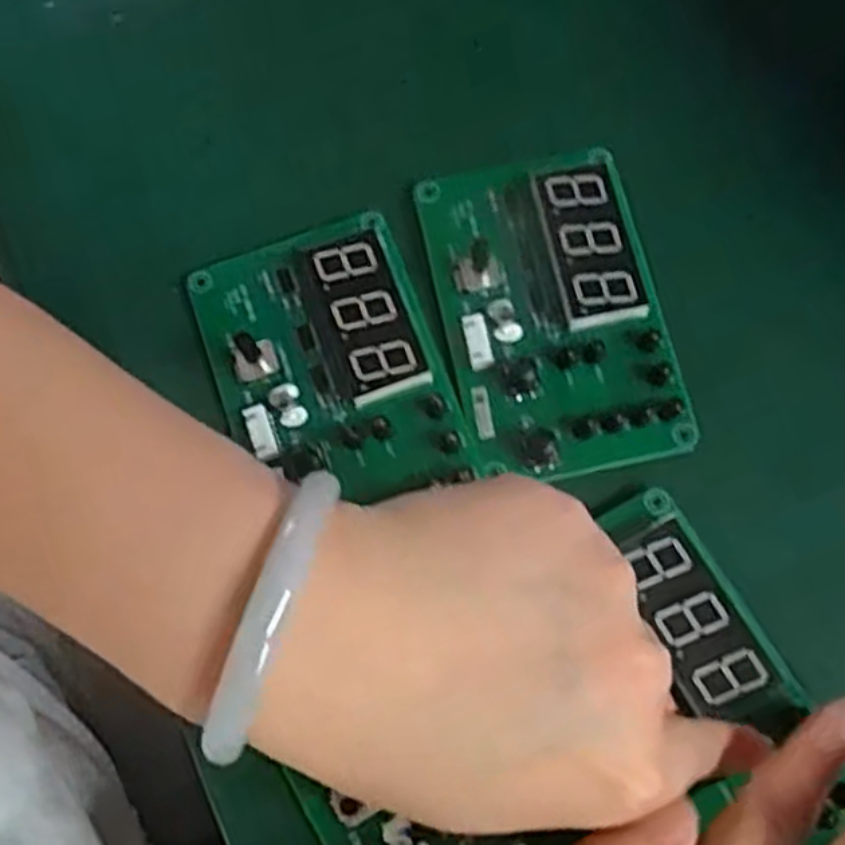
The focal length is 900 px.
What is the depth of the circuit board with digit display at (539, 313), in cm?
31.7
